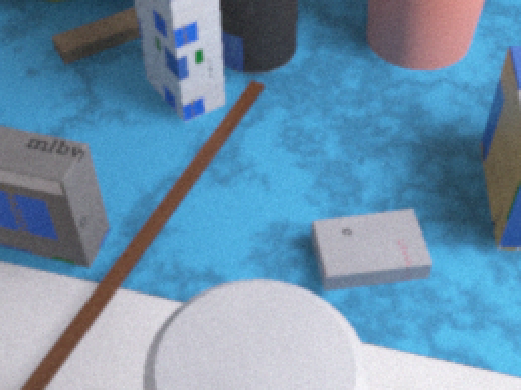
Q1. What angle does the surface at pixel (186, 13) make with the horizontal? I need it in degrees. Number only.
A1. 90

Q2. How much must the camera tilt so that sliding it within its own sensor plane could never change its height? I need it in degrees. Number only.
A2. 42

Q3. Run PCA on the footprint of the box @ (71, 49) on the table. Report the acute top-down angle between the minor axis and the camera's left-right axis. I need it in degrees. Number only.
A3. 61

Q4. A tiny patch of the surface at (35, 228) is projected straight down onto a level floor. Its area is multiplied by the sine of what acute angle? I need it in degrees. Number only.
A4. 0

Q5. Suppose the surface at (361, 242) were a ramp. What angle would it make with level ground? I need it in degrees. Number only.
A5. 0

